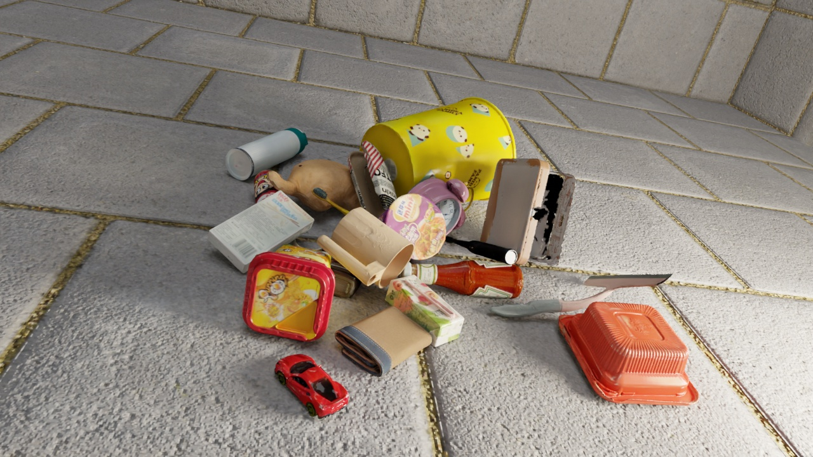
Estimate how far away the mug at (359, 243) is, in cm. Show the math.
Edges: (338, 222), (400, 273)
True span ~ 12.1 cm
Apparent span = sqrt((400 - 338)**2 + (273 - 222)**2) = 80 px
Focal length ~ 580 px
Distance = focal length * true span / apparent span = 580 * 12.1 / 80 = 87.7 cm
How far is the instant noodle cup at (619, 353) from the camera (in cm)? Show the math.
Edges: (559, 317), (697, 399)
True span ~ 24.0 cm
Apparent span = sqrt((697 - 559)**2 + (399 - 317)**2) = 161 px
Distance = focal length * true span / apparent span = 580 * 24.0 / 161 = 86.5 cm
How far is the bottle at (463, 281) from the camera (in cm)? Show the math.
Edges: (403, 272), (523, 282)
True span ~ 19.8 cm
Apparent span = sqrt((523 - 403)**2 + (282 - 272)**2) = 120 px
Distance = focal length * true span / apparent span = 580 * 19.8 / 120 = 95.7 cm
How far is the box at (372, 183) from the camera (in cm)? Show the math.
Edges: (362, 141), (387, 210)
True span ~ 13.8 cm
Apparent span = sqrt((387 - 362)**2 + (210 - 141)**2) = 73 px
Distance = focal length * true span / apparent span = 580 * 13.8 / 73 = 109.6 cm
